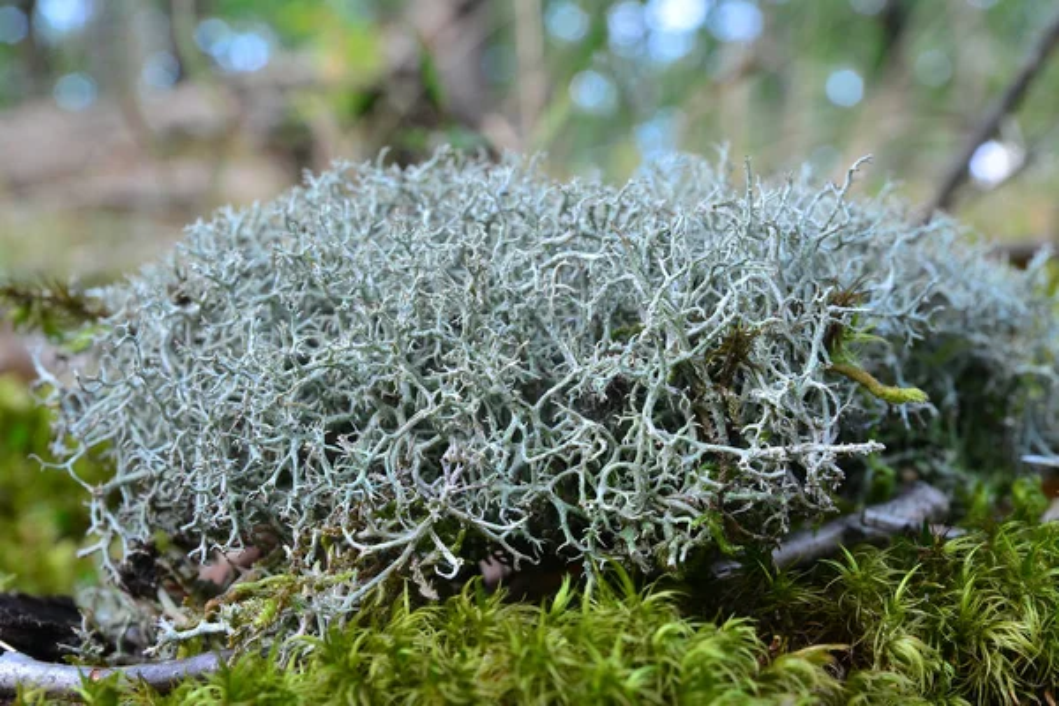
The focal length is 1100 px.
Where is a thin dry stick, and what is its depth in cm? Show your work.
Location: (856, 528)
Edges: (715, 576), (946, 498)
Apparent size = sqrt((946 - 715)^2 + (576 - 498)^2) = 244 px
Actual size: about 3.5 cm
Depth = focal length * actual size / apparent size = 1100 * 3.5 / 244 = 15.8 cm
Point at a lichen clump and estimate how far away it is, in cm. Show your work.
Location: (537, 371)
Edges: (64, 413), (1052, 322)
Apparent size = sqrt((1052 - 64)^2 + (413 - 322)^2) = 992 px
Actual size: about 13.5 cm
Depth = focal length * actual size / apparent size = 1100 * 13.5 / 992 = 15.0 cm
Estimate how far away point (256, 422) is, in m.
0.14
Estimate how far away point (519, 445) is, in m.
0.14
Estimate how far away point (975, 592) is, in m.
0.14
